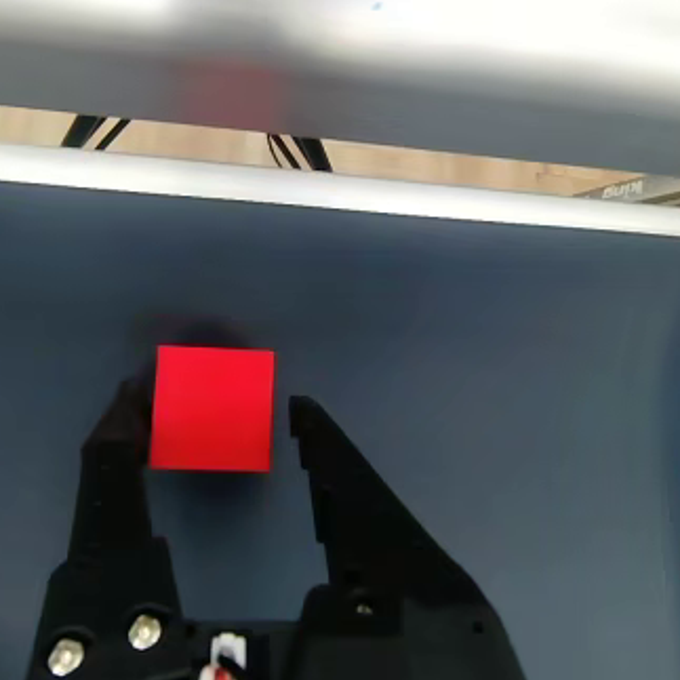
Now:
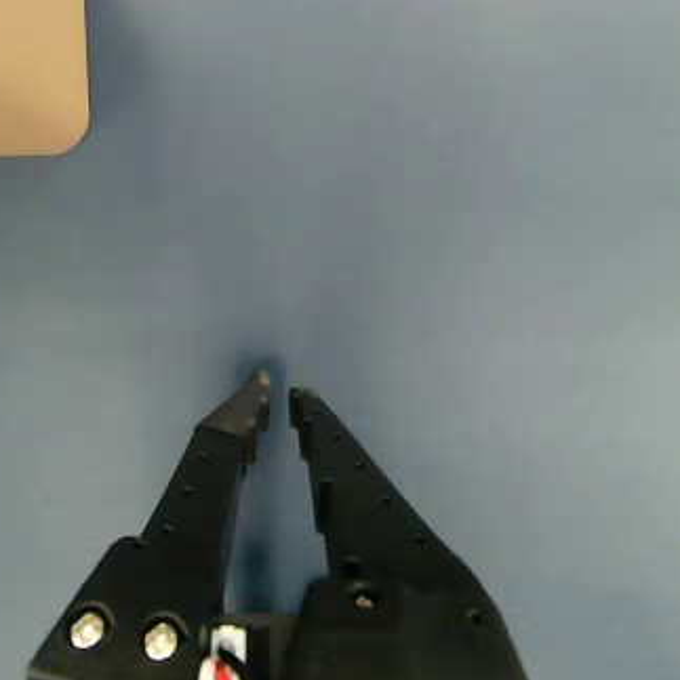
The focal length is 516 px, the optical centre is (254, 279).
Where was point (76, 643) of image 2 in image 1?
on the gripper
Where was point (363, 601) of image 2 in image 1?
on the gripper
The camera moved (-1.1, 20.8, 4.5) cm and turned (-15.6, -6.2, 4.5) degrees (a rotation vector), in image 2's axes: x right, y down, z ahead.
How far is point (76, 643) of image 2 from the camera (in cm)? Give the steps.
Match in image 1: it moves with the camera, so can't triangulate
Depth ~ 7.5 cm
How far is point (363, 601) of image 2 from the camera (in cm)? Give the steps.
Match in image 1: it moves with the camera, so can't triangulate
Depth ~ 8.1 cm
